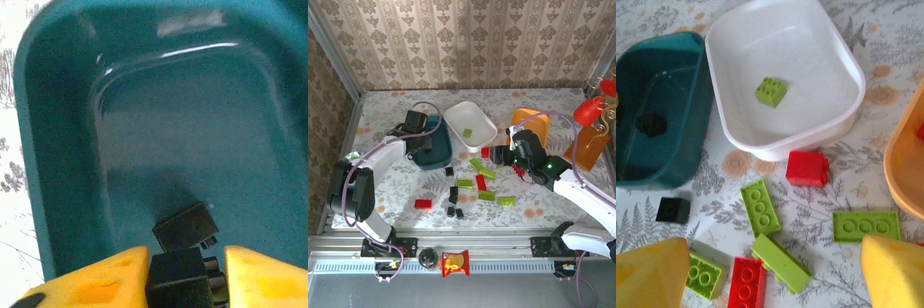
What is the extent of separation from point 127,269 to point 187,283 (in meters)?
0.018

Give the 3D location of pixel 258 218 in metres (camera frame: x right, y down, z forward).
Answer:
(0.068, 0.042, 0.176)

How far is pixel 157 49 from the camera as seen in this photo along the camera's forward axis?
19.2 centimetres

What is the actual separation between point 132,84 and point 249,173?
0.101 meters

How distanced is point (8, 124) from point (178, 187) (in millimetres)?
125

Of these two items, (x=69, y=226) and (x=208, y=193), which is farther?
(x=208, y=193)

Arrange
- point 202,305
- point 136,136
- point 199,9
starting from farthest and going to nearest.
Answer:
1. point 136,136
2. point 199,9
3. point 202,305

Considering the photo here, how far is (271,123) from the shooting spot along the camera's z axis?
185mm

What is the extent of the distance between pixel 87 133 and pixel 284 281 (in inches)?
5.96

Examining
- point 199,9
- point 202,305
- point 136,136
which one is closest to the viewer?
point 202,305

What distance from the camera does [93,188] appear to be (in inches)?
7.14

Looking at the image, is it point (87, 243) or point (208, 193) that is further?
point (208, 193)

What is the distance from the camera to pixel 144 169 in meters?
0.187

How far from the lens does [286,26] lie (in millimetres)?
162

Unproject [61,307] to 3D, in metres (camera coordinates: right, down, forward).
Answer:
(-0.020, 0.033, 0.061)

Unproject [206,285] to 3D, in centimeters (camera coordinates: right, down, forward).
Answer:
(1.5, 3.9, 8.0)

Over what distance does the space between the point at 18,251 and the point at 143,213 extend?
85 mm

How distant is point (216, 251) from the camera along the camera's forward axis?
17.4 cm

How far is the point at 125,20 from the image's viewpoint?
163 mm

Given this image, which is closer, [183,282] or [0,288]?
[183,282]

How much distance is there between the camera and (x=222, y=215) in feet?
0.585

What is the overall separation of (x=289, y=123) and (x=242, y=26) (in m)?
0.072

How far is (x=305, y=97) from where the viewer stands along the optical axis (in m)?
0.168
